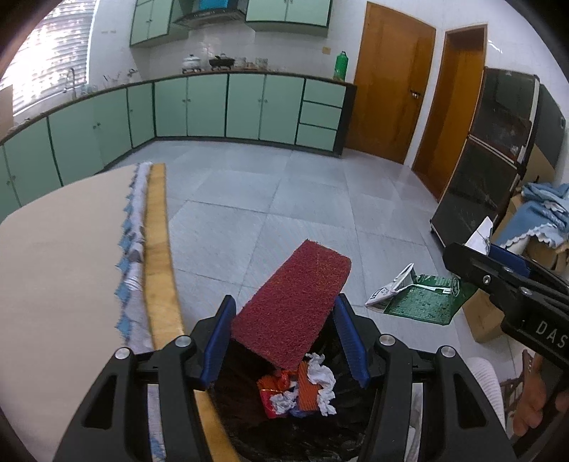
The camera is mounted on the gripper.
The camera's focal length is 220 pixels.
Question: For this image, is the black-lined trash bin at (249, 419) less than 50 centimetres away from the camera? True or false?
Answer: True.

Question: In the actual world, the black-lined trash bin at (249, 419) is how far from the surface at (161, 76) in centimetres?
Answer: 334

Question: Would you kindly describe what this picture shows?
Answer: A black gripper holds a dark red item above a black-lined bin containing some rubbish, in a tiled kitchen with green cabinets and a table on the left.

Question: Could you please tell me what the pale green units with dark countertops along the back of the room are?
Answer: They are kitchen cabinets.

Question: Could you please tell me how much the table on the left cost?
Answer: Sorry, the photo can't show its price.

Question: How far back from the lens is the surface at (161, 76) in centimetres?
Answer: 188

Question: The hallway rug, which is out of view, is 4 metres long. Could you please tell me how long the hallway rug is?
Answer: 4 metres.

